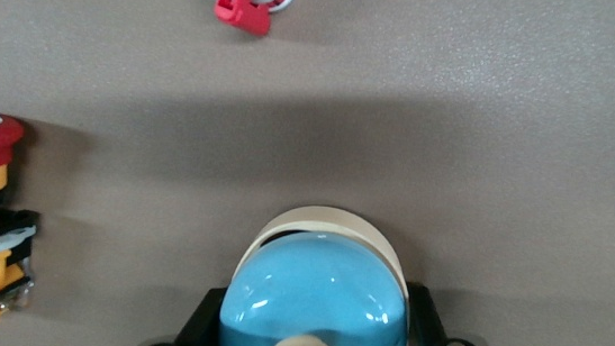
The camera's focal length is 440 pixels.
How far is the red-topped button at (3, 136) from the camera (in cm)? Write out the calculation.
Actual size ~ 1.7 cm
Edges: (3, 116), (3, 164)
Size in the image = 164 - 116 = 48 px
Depth = focal length * actual size / size in the image = 440 * 1.7 / 48 = 15.6 cm
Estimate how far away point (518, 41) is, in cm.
13.9
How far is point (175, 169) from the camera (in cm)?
15.7
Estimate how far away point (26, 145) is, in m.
0.162
